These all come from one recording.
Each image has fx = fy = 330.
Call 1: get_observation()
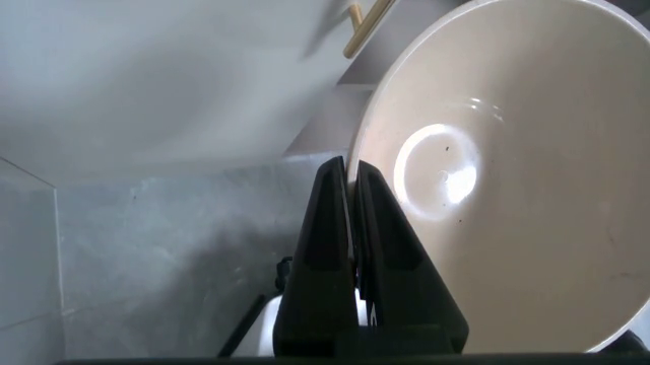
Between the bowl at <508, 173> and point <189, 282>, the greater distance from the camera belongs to point <189, 282>.
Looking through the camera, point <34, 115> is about 11.8 in away.
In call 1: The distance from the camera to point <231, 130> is 18.1 in.
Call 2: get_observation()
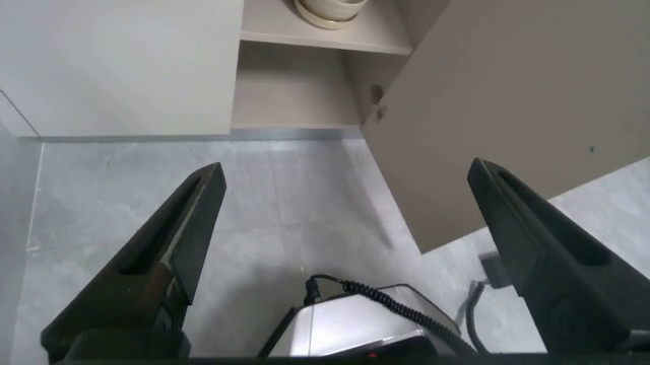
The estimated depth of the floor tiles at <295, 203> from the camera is 35.6 in.
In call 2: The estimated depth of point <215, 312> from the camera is 29.2 in.
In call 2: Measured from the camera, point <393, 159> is 32.4 in away.
